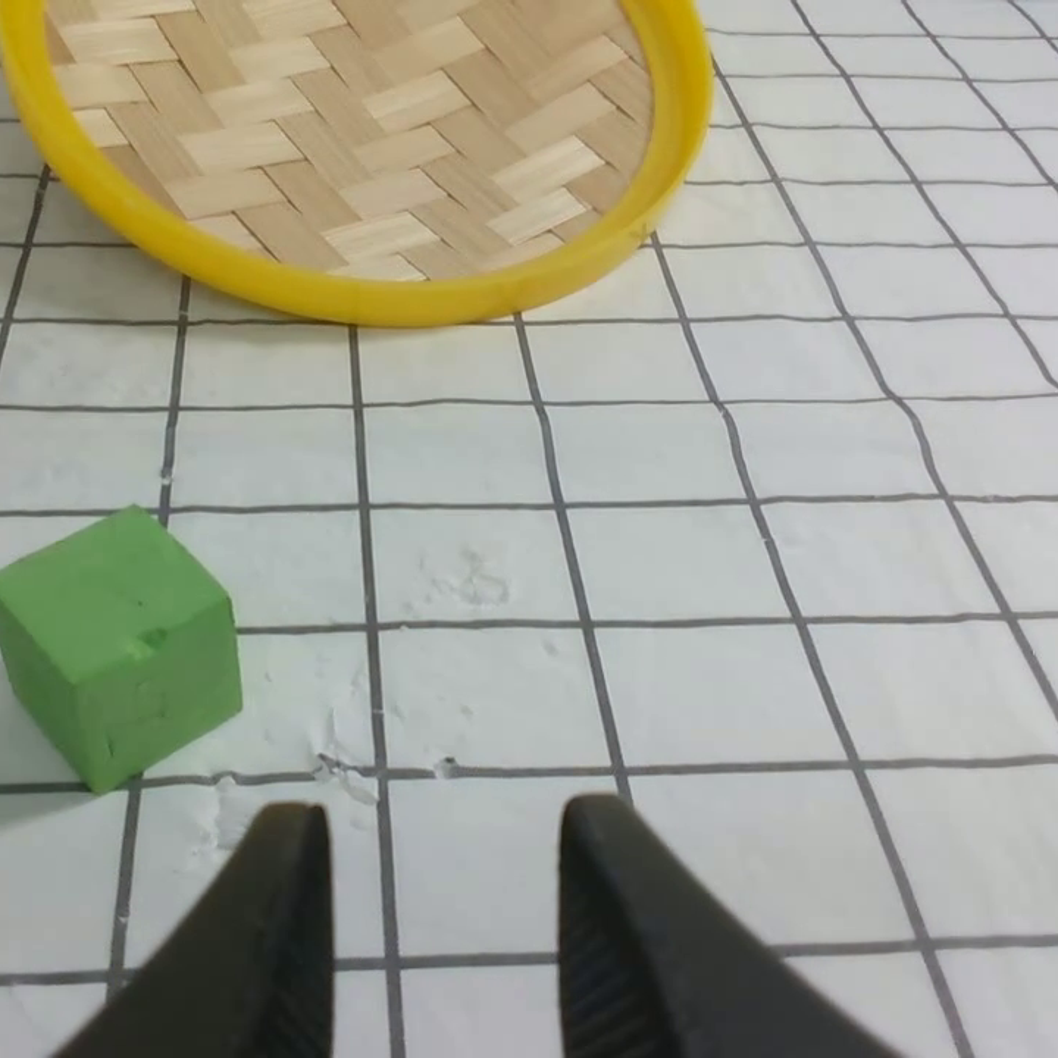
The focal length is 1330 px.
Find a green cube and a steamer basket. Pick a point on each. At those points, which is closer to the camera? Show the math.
Green cube: at (109, 607), depth: about 24.7 cm
Steamer basket: at (397, 163), depth: about 42.3 cm
Comparison: 24.7 < 42.3
Closer: green cube
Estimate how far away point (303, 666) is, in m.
0.284
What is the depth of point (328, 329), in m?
0.377
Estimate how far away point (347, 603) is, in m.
0.299
